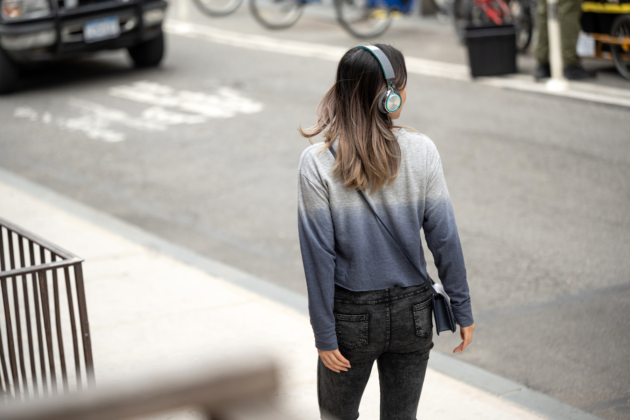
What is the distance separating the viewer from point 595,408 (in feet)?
11.3

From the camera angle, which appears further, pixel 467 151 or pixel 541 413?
pixel 467 151

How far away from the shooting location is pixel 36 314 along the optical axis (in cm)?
305

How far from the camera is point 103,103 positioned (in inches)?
392

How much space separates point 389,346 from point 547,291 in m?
2.74

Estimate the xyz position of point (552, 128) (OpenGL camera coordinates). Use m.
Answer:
(2.71, 0.92, -8.19)

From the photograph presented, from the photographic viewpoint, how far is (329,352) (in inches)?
88.9

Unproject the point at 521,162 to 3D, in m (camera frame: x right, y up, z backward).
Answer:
(2.05, 0.47, -7.14)

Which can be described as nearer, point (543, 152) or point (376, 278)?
point (376, 278)

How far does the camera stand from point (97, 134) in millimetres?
8664

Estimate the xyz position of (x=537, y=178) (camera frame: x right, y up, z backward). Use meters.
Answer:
(2.08, 0.30, -6.71)

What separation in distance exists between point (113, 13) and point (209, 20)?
21.7 ft

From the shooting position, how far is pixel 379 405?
3529mm

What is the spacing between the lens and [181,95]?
10.3 metres

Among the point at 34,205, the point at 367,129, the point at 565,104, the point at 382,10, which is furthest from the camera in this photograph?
the point at 382,10

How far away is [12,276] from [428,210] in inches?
65.1

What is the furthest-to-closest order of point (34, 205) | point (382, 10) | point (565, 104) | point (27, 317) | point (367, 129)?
point (382, 10) → point (565, 104) → point (34, 205) → point (27, 317) → point (367, 129)

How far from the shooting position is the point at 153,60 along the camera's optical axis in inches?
468

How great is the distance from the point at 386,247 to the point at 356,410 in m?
0.63

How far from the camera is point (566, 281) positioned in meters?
4.80

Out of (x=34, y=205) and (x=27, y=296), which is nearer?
(x=27, y=296)

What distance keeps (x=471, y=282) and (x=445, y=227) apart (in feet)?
8.85

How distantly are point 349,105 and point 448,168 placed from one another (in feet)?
16.4
